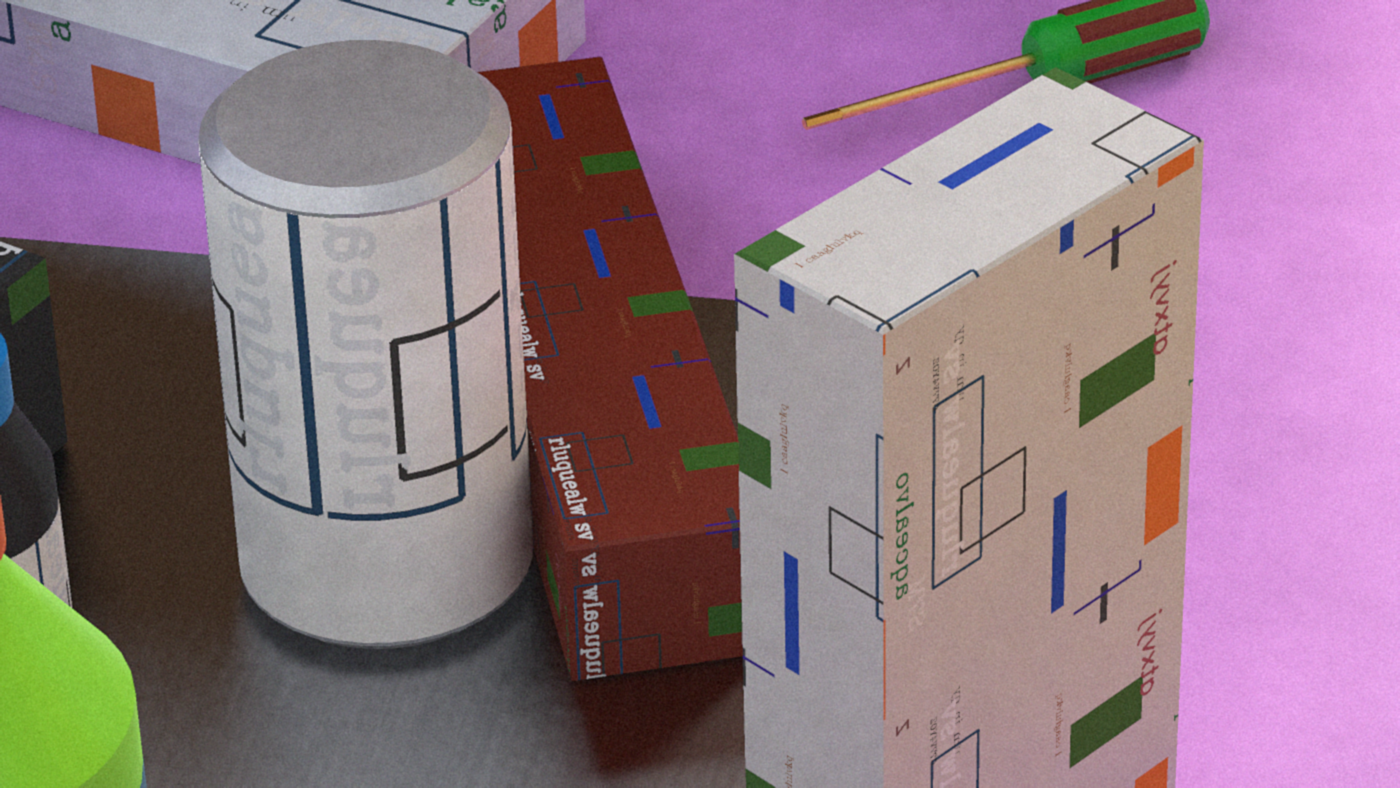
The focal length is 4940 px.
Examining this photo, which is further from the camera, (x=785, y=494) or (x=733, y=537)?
(x=733, y=537)

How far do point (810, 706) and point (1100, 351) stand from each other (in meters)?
0.089

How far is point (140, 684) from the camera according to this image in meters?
1.084

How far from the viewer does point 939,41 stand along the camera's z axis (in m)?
1.294

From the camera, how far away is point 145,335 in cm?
119.2

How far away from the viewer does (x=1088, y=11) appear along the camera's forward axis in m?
1.267

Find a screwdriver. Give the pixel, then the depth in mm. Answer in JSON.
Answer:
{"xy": [1074, 48], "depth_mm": 1261}

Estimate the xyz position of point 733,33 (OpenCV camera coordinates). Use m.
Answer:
(0.009, -0.095, 1.299)

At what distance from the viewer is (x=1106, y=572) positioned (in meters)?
0.972

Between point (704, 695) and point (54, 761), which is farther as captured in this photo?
point (704, 695)

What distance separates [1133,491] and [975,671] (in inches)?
1.93

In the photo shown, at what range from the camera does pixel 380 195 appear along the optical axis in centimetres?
102.1

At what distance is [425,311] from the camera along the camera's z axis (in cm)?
103.8

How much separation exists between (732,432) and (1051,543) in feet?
0.501

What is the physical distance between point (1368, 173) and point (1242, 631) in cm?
18.9

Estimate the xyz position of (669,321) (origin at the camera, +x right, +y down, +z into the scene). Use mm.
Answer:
(-7, -17, 1127)

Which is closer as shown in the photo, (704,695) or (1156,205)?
(1156,205)

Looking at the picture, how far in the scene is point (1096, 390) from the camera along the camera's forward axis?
3.091 feet
